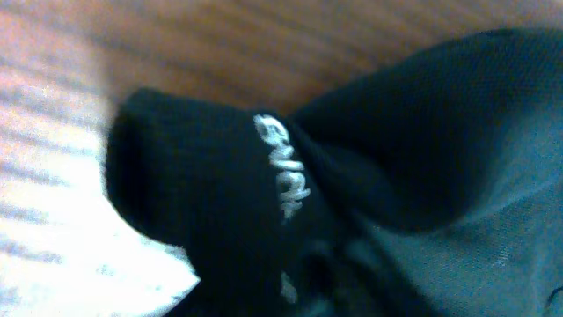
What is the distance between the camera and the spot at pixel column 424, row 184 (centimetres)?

9.1 cm.

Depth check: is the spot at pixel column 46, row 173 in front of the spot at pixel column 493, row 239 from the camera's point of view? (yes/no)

Yes.

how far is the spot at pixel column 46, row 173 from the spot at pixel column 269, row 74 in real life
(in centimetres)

roughly 6.7 cm

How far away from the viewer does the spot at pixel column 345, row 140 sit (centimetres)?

Depth: 8.5 cm.

